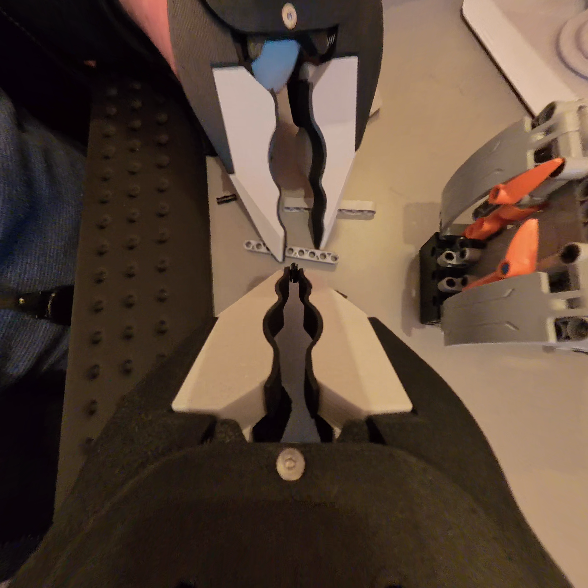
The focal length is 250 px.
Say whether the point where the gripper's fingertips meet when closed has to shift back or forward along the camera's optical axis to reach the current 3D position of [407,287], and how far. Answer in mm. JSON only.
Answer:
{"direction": "forward", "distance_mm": 22}

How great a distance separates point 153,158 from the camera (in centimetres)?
19.6

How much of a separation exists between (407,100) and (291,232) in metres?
0.158

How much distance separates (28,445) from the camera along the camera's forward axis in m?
0.157

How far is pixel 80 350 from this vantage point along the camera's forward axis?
16.3cm

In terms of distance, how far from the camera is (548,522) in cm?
13.5

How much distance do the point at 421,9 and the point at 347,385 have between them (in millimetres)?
359

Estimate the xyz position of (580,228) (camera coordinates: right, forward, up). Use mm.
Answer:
(97, 83, 22)

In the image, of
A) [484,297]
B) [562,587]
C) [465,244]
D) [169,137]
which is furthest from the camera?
[169,137]

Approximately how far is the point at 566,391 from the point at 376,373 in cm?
16.4

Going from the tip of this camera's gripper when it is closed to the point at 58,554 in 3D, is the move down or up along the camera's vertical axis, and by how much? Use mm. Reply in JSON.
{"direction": "down", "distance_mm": 58}

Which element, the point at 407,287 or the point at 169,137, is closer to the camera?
the point at 407,287

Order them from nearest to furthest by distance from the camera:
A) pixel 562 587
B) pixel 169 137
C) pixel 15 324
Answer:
pixel 562 587, pixel 15 324, pixel 169 137

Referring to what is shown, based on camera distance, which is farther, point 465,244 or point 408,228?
point 408,228

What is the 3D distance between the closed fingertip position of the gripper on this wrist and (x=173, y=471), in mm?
118

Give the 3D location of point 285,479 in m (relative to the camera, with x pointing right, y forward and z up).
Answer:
(-0.002, 0.047, -0.036)

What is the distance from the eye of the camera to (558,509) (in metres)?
0.136

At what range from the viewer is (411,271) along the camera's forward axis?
17.7 cm

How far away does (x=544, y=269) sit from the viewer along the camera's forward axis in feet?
0.286

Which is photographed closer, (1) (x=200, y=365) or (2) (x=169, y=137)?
(1) (x=200, y=365)

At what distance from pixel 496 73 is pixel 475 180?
0.624 ft

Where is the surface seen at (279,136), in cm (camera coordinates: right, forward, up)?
(-1.3, 21.6, 13.8)

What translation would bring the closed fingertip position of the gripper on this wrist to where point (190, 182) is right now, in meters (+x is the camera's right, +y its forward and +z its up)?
(-0.081, 0.041, 0.072)

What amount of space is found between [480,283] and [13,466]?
27.7 cm

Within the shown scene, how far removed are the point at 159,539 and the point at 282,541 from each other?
0.066 ft

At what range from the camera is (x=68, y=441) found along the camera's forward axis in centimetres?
14.9

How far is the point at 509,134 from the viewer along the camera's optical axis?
0.102 meters
